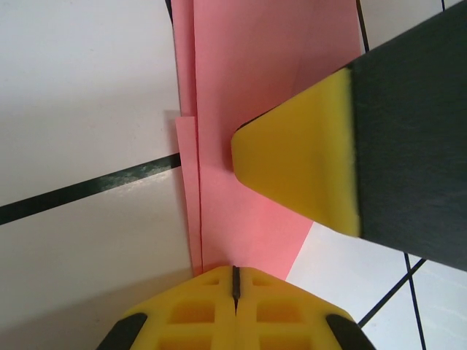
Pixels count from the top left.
Operator: How far the fingers are from the pink paper located at (263, 50)? No need to be exact. Use a full sentence.
Robot: The pink paper located at (263, 50) lies roughly 82 millimetres from the fingertips.
